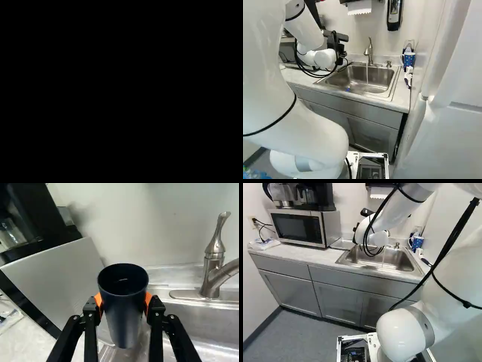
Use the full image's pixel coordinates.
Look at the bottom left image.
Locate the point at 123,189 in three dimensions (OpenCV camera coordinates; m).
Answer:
(0.004, -0.348, 0.354)

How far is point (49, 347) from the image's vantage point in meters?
0.341

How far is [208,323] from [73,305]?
534 millimetres

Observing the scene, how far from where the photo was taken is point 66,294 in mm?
351

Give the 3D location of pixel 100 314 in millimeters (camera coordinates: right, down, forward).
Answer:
(-37, 63, 144)

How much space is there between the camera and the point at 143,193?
1.099 feet

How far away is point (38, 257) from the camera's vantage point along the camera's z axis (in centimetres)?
28.0

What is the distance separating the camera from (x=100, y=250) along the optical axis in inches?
22.34

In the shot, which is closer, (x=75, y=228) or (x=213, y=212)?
(x=213, y=212)

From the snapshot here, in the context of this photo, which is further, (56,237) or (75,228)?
(75,228)

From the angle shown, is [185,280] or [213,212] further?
[185,280]

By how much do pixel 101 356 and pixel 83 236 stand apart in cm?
60.7

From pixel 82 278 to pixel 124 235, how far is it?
29.4 cm

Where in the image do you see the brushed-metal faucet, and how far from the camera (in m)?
[214,274], 0.257 m

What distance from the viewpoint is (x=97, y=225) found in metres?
0.485

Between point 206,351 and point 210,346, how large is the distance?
2.5 centimetres

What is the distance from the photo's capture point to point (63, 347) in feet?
0.280

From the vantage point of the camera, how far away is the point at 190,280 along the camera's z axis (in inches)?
15.91
